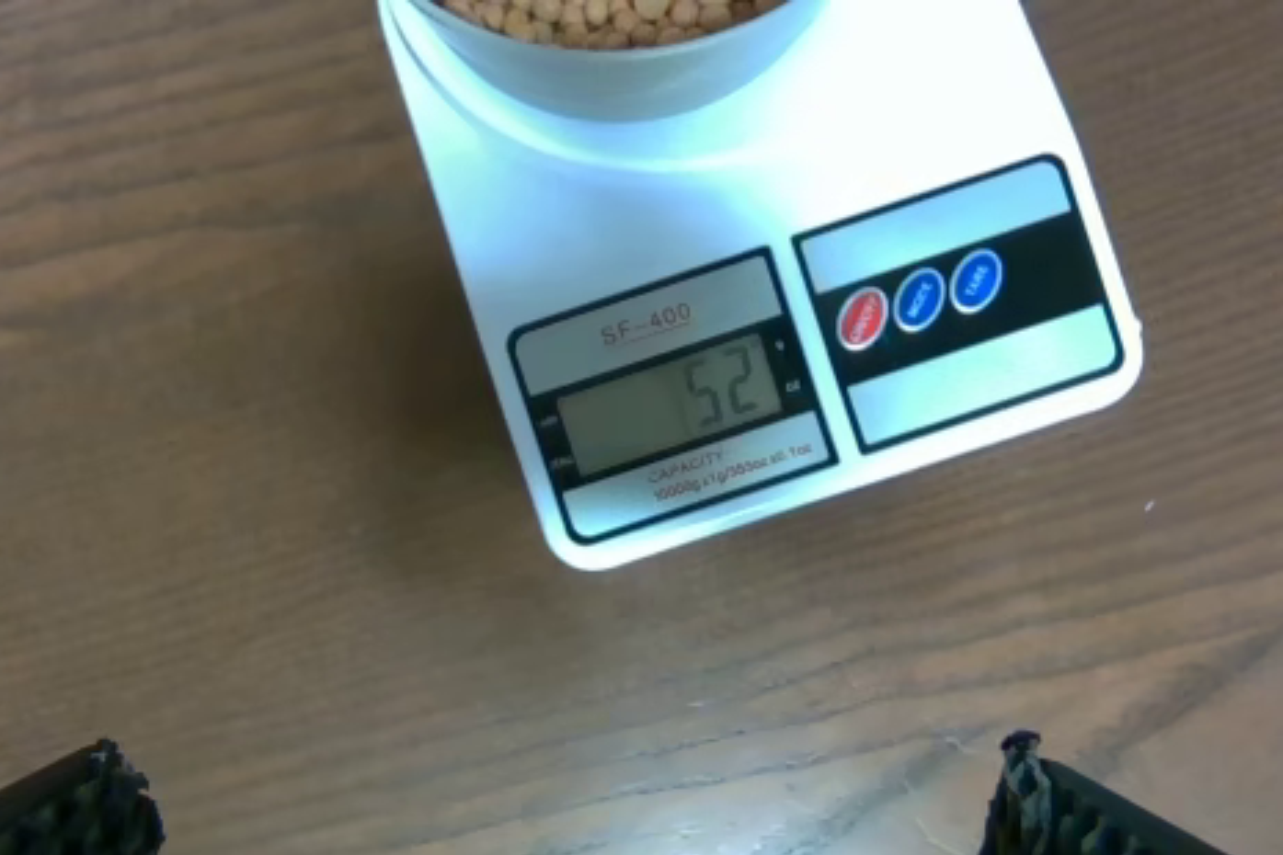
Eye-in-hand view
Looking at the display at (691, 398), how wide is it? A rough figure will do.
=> Approx. 2 cm.
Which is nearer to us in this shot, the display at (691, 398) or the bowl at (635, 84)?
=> The bowl.
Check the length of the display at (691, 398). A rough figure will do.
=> Approx. 5 cm.
